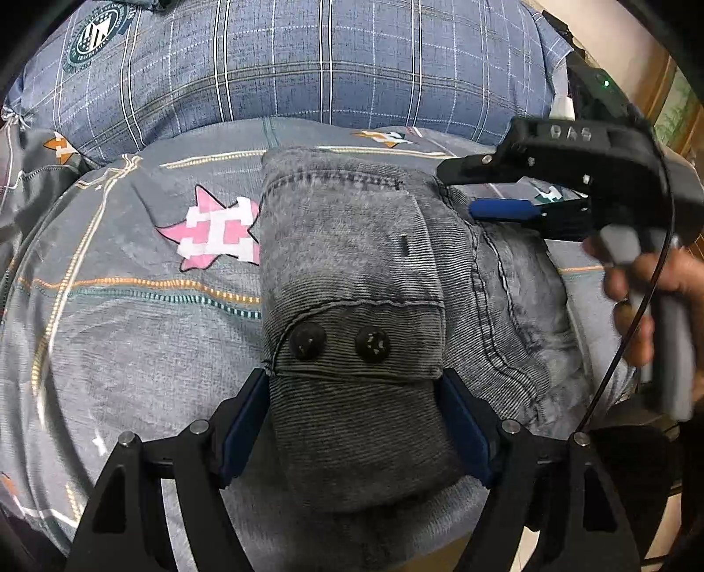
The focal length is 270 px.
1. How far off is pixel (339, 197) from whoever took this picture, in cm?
About 13.3 centimetres
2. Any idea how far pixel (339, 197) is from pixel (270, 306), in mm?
About 66 millimetres
